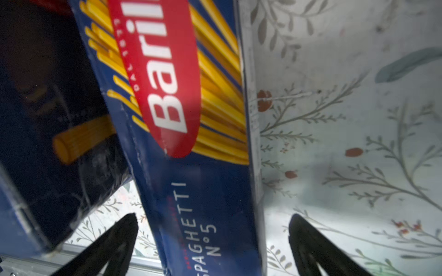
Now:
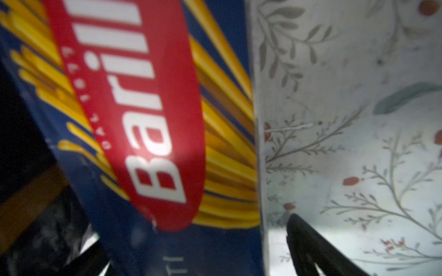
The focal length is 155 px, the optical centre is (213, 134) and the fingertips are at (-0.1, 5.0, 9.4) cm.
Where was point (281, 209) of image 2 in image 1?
[283, 177]
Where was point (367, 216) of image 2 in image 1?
[375, 192]
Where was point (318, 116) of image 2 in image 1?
[317, 84]
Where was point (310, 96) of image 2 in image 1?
[308, 66]
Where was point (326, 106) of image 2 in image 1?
[325, 74]
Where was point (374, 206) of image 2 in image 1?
[381, 181]
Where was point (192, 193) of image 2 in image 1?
[191, 125]
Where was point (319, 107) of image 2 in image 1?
[318, 76]
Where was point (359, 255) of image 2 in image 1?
[367, 236]
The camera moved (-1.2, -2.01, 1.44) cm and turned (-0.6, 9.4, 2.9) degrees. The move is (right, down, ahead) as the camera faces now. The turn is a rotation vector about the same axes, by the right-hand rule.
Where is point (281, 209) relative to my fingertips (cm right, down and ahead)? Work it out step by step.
Same point in image 1: (283, 177)
Lens distortion: small
Corrected for the turn = (283, 177) rotated by (0.6, -9.4, -2.9) degrees = (256, 170)
Disparity in y = 170 - 209 = -39 px
Pixels from centre = 170 - 134 = 36 px
Depth = (focal length × move down - pixels from centre × move ahead) / disparity = (155 × (-2.01) - 36 × 1.44) / (-39) = (-311.55 - 51.84) / (-39) = -363.39 / (-39) = 9.3 cm
Right of the camera ≈ 4.1 cm
Down from the camera ≈ 4.3 cm
Offset = (right, down, depth) - fingertips = (4.1, 4.3, 9.3) - (-0.1, 5.0, 9.4) = (4.2, -0.7, -0.1) cm
Would closing now pinch that exact spot? maybe
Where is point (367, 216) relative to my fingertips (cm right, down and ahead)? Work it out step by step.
Same point in image 1: (375, 192)
Lens distortion: small
Corrected for the turn = (375, 192) rotated by (0.6, -9.4, -2.9) degrees = (331, 176)
Disparity in y = 176 - 216 = -40 px
Pixels from centre = 176 - 134 = 42 px
Depth = (focal length × move down - pixels from centre × move ahead) / disparity = (155 × (-2.01) - 42 × 1.44) / (-40) = (-311.55 - 60.48) / (-40) = -372.03 / (-40) = 9.3 cm
Right of the camera ≈ 9.3 cm
Down from the camera ≈ 4.6 cm
Offset = (right, down, depth) - fingertips = (9.3, 4.6, 9.3) - (-0.1, 5.0, 9.4) = (9.4, -0.4, -0.1) cm
Would closing now pinch that exact spot? no
